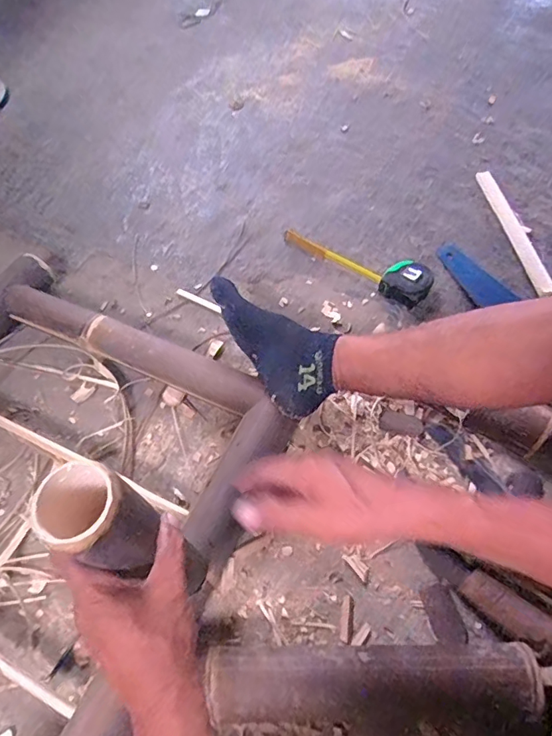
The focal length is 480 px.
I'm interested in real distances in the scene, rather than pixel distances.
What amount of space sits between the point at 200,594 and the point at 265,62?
4.041ft

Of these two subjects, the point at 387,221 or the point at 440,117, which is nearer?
the point at 387,221

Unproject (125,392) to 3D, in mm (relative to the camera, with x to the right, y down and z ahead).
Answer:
(-238, 38, 764)

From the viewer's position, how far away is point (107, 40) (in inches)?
50.54

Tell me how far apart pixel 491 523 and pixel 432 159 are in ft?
2.985

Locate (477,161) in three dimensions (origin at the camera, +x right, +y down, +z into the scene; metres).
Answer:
(0.422, -0.433, 1.010)

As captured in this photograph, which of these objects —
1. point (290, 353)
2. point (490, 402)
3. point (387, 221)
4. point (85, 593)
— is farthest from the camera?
point (387, 221)

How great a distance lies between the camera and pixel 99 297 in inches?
34.01

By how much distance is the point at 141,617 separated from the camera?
1.124 feet

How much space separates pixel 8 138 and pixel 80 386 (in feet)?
2.400

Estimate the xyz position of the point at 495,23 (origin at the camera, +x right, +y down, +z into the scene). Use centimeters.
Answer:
(58.0, -90.9, 127.0)

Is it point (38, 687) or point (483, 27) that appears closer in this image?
point (38, 687)

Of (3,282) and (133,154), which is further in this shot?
(133,154)

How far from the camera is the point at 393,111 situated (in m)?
1.110

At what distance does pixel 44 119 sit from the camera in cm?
115.3

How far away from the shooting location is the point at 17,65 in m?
1.201

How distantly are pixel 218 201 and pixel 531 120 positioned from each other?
749mm

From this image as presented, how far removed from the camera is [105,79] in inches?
47.91

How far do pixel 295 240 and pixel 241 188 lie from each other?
0.655 ft

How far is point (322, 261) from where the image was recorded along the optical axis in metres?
0.884

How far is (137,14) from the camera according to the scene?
4.480 ft

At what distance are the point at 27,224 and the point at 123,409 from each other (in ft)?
1.652

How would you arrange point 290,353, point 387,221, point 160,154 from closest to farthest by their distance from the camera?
1. point 290,353
2. point 387,221
3. point 160,154
